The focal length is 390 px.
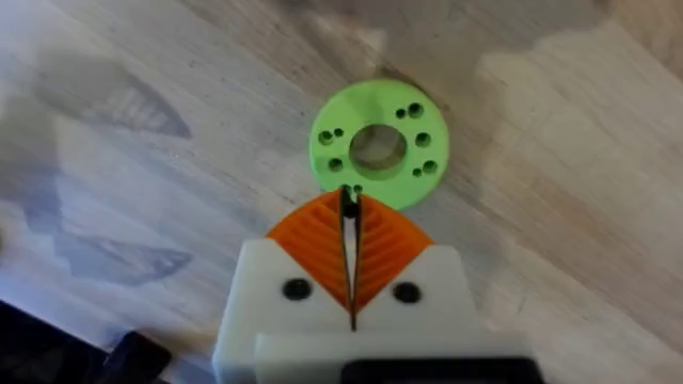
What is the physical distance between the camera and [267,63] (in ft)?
0.805

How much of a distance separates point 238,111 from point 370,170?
9.7 cm

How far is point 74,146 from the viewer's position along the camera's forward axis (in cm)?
27.9

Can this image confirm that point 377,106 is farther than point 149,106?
No

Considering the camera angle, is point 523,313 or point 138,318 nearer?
point 523,313

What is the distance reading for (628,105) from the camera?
0.799ft

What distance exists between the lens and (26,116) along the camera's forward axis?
0.271 metres

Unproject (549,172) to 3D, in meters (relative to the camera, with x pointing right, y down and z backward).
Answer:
(0.138, -0.009, -0.265)

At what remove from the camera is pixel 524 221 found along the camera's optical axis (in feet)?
0.927

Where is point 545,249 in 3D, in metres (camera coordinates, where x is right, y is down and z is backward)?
(0.149, 0.047, -0.292)

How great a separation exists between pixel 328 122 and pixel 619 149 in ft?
0.630

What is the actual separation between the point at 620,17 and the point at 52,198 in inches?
15.89

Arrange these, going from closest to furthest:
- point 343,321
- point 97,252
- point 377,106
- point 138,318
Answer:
point 343,321 < point 377,106 < point 97,252 < point 138,318

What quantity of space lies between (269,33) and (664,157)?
267 mm

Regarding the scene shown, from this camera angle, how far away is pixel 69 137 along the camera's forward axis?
0.276 m

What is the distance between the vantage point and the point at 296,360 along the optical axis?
104mm

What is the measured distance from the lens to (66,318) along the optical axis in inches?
13.77

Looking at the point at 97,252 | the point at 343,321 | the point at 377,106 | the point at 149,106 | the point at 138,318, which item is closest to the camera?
the point at 343,321

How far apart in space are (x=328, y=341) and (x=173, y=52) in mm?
213

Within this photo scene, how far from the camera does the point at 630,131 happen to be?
25.0 cm

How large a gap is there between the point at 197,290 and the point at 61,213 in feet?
0.395

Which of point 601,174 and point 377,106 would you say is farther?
point 601,174

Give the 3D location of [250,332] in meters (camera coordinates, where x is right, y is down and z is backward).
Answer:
(-0.030, 0.046, -0.124)
